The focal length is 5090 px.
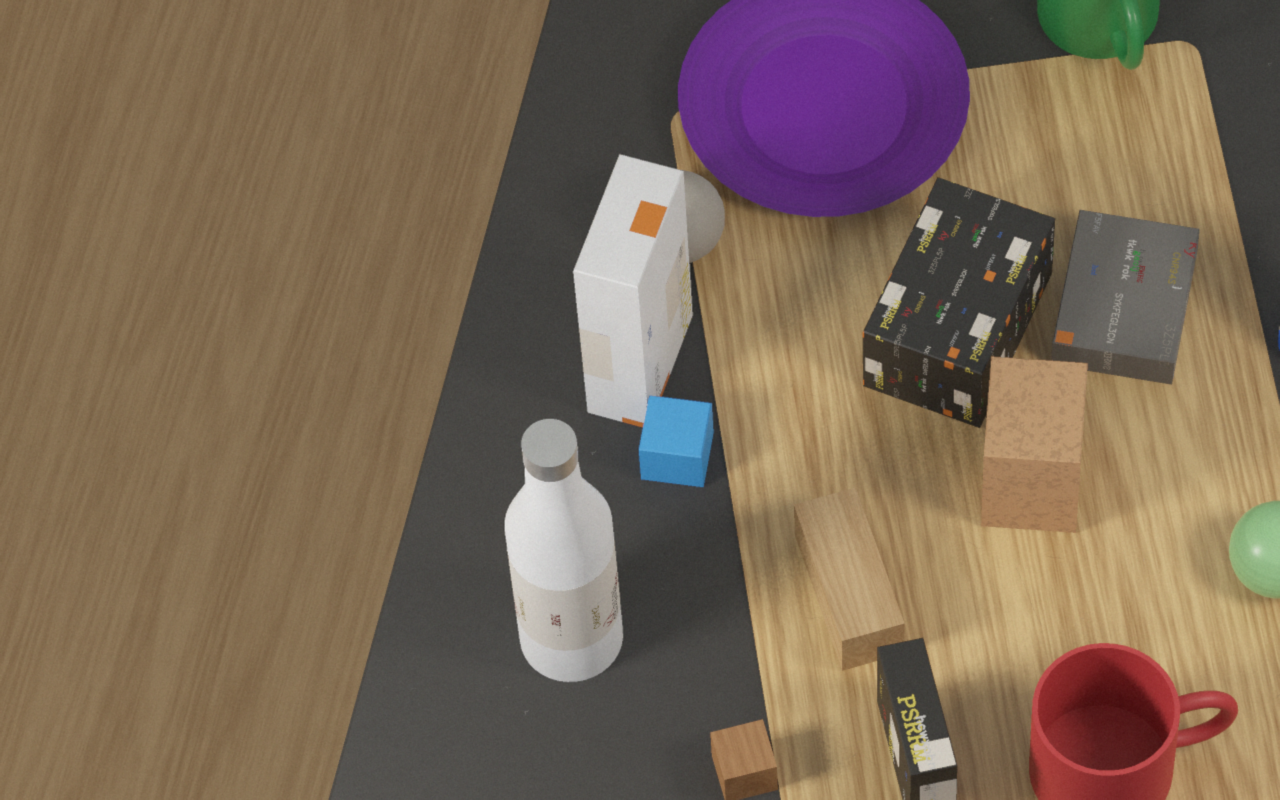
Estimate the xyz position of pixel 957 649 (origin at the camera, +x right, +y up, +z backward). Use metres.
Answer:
(0.184, -0.144, -2.946)

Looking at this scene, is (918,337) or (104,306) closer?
(918,337)

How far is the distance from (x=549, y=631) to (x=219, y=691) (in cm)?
107.2

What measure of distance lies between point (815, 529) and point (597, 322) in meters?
0.174

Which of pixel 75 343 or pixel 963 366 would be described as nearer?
pixel 963 366

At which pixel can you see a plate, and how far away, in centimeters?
(823, 101), 313.0 centimeters

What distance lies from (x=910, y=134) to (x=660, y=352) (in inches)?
9.17

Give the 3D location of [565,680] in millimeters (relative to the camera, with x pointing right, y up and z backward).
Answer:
(-43, -162, -2947)

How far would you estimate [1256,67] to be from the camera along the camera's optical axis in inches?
123.49

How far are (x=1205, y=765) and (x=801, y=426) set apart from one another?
32.0 cm

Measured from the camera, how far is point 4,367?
13.382ft

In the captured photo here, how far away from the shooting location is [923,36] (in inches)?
123.61

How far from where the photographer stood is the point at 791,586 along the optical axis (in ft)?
9.747

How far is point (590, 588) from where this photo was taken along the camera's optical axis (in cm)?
285.7

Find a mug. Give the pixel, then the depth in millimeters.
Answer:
[1113,725], 2914 millimeters

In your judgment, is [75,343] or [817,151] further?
[75,343]

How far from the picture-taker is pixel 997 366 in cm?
293.8

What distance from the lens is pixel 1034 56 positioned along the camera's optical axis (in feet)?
10.326

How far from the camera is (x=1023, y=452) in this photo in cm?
291.0
